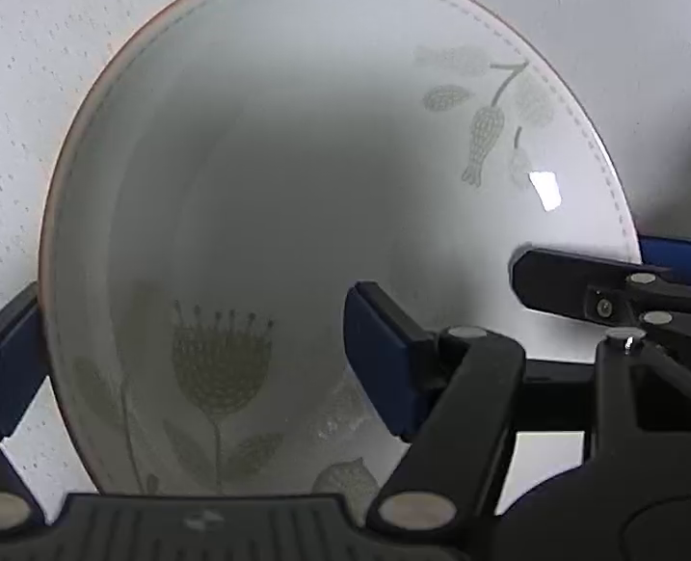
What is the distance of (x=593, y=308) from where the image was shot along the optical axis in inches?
7.87

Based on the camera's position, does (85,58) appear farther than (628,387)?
Yes

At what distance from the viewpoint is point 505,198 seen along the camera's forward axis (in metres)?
0.22

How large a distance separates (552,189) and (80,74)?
16.3cm

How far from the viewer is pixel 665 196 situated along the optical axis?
0.33m

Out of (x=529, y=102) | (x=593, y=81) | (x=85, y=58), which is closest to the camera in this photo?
(x=529, y=102)

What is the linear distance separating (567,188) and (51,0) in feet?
0.62

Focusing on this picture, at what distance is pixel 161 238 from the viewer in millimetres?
169

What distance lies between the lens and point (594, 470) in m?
0.07

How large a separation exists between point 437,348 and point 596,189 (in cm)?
12.0

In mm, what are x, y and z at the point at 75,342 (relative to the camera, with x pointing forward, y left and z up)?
(138, 53, -14)

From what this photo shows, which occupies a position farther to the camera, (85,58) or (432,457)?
(85,58)

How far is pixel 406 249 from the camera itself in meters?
0.22

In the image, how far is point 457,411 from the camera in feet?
0.29

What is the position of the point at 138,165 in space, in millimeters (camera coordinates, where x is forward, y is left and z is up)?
(160, 47, 26)

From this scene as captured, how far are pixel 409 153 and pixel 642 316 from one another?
0.273 feet

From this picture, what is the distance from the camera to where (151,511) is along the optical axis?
6.4cm

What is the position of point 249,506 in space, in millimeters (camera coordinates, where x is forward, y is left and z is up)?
(66, 8, -22)

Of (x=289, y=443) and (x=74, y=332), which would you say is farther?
(x=289, y=443)

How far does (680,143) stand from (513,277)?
0.625ft

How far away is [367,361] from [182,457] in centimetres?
5.7

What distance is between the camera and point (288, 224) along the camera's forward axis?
0.20m

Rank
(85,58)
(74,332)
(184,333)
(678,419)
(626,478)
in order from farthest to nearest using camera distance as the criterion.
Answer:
(85,58)
(184,333)
(74,332)
(678,419)
(626,478)
